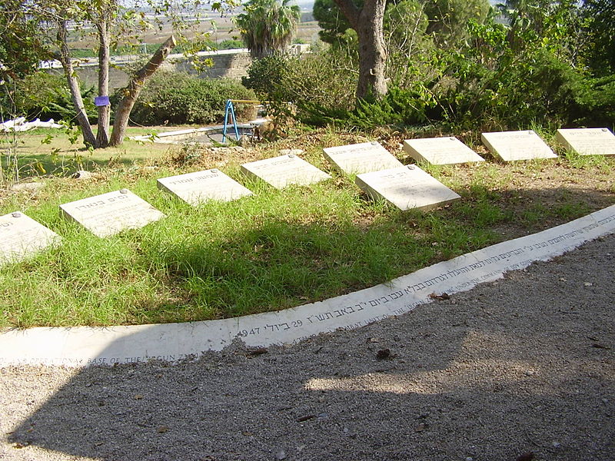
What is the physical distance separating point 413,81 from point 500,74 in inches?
59.8

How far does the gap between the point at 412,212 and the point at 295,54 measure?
10.2 metres

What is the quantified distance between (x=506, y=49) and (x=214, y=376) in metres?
6.71

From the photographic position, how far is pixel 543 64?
7887 mm

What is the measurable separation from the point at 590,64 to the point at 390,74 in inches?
135

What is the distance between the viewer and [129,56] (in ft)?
37.8

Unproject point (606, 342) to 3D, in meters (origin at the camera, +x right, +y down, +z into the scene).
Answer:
(1.53, 0.57, 3.00)

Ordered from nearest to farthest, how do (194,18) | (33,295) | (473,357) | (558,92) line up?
(473,357), (33,295), (558,92), (194,18)

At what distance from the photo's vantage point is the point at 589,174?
621cm

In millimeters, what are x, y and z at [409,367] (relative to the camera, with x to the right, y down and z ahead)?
(493, 664, 2842)

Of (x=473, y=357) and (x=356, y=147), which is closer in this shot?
(x=473, y=357)

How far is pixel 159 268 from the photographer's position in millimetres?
3791

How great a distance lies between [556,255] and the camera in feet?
14.1

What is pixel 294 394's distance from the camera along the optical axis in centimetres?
267

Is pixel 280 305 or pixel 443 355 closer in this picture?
pixel 443 355

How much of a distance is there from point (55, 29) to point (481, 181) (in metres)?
7.43

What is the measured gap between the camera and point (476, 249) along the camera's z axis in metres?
4.34

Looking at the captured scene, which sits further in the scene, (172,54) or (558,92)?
(172,54)

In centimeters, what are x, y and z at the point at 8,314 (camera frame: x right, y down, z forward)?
(-165, 46, 324)

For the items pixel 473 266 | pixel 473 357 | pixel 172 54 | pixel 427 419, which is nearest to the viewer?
pixel 427 419

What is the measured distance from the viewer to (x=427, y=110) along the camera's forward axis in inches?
327

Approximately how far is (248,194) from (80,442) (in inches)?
121

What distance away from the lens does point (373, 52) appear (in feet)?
29.1
